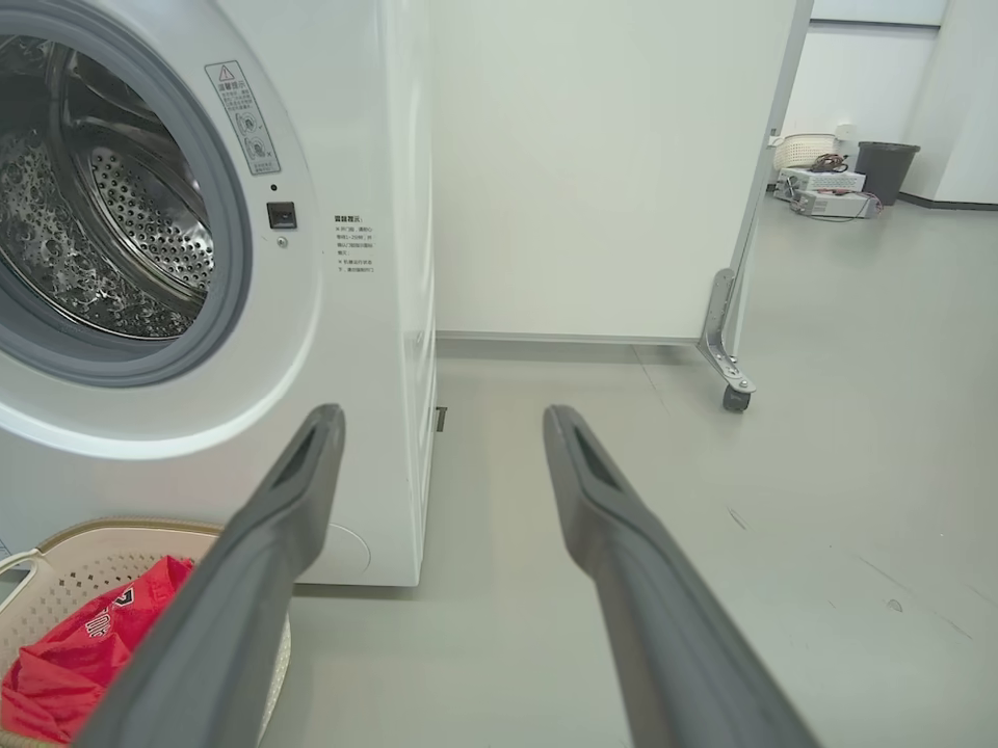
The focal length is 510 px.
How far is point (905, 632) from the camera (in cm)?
55.9
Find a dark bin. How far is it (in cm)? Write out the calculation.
Pixel: (886, 170)
Edge pixels: (855, 167), (905, 176)
Span in pixels = sqrt((905 - 855)**2 + (176 - 167)**2) = 51 px
Actual span ~ 24.3 cm
Depth = focal length * actual span / span in pixels = 510 * 24.3 / 51 = 243.0 cm
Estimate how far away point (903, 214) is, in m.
2.366
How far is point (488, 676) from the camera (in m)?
0.538
